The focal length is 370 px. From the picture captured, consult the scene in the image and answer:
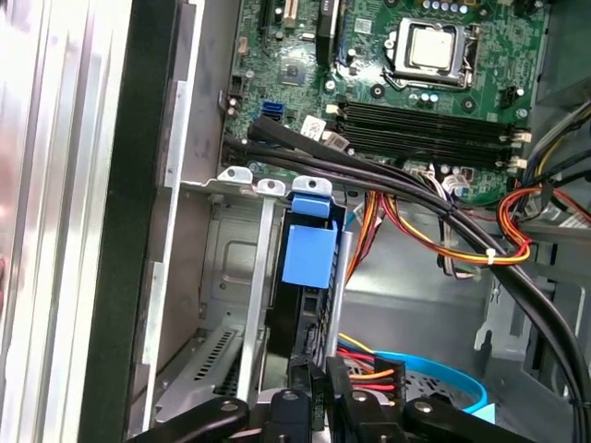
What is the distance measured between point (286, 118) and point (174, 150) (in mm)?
166

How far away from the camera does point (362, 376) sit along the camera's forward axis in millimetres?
171

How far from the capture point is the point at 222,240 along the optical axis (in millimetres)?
320

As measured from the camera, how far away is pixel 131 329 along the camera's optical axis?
0.488 feet

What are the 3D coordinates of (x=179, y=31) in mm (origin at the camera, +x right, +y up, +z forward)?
(-48, 80, 149)

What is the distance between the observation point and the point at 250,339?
16.9cm

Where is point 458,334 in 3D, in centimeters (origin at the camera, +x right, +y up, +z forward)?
(14.4, -9.6, 32.2)

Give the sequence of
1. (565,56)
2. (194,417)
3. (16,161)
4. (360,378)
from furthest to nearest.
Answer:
(16,161), (565,56), (360,378), (194,417)

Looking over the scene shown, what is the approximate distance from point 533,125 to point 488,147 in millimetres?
52

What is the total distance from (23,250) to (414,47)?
1.270 feet

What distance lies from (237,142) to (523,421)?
285 millimetres

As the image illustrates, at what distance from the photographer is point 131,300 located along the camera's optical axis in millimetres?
149

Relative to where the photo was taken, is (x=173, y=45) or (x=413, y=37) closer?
(x=173, y=45)

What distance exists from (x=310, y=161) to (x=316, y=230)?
8.2 cm

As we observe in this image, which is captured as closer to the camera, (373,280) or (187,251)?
(187,251)

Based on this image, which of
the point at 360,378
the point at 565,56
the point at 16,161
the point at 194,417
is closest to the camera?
the point at 194,417

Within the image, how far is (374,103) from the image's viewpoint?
0.300 m

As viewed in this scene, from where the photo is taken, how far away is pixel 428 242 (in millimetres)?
229

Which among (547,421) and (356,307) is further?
(356,307)

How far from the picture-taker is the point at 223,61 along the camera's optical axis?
11.04 inches

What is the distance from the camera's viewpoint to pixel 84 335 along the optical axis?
33.0 centimetres

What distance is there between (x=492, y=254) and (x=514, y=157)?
0.114m

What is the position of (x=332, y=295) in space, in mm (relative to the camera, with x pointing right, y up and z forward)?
(18, -33, 175)
